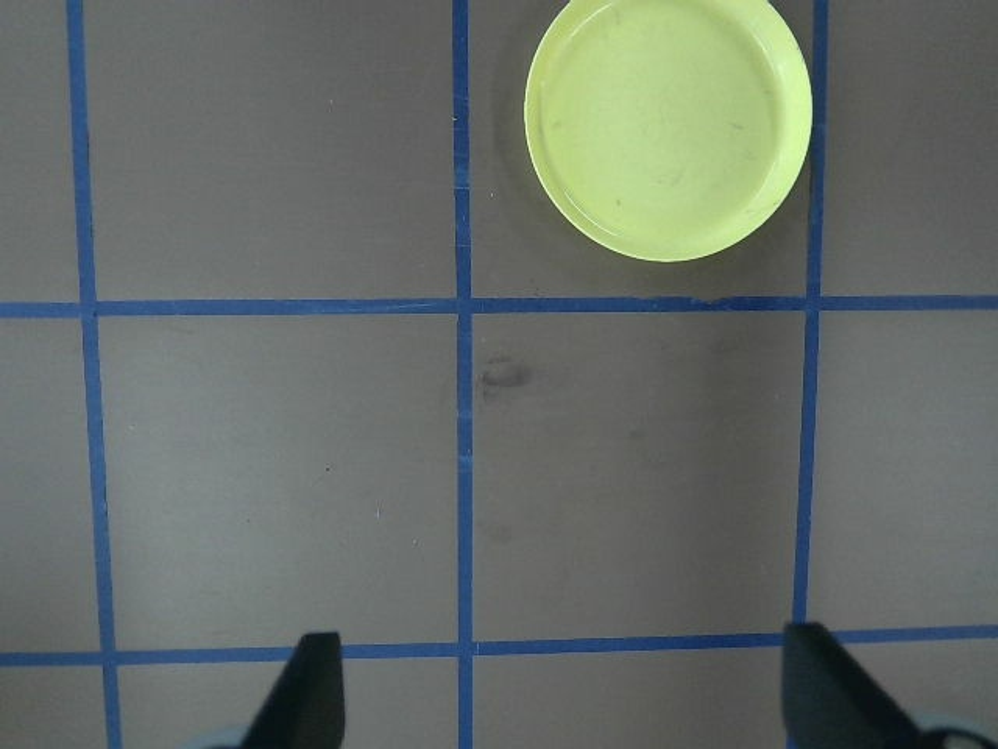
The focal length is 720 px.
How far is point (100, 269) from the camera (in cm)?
46.9
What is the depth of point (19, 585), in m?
0.489
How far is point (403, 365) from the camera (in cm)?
48.5
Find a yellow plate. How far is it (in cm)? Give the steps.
Pixel: (666, 108)
Opposite edges: (526, 130), (810, 130)
Span in pixels = 810 − 526 = 284 px
True span ≈ 18.4 cm
Depth = focal length × true span / span in pixels = 720 × 18.4 / 284 = 46.6 cm
